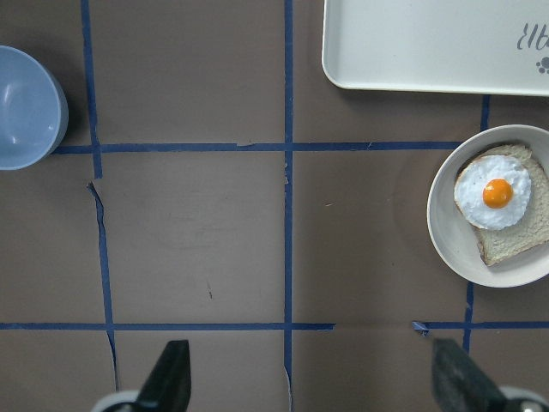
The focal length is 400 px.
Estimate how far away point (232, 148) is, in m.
0.492
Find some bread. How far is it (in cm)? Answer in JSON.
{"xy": [498, 245], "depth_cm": 49.4}
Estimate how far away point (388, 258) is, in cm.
51.6
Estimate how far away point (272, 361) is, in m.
0.541
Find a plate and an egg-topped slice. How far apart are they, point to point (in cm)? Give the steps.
Plate: pixel (452, 235), depth ≈ 50.3 cm
Egg-topped slice: pixel (492, 186), depth ≈ 46.8 cm
Gap in the image plane ≈ 6.9 cm
Depth gap = 50.3 - 46.8 = 3.5 cm
Distance = √(gap in the image plane² + depth gap²) = √(6.9² + 3.5²) = 7.7 cm
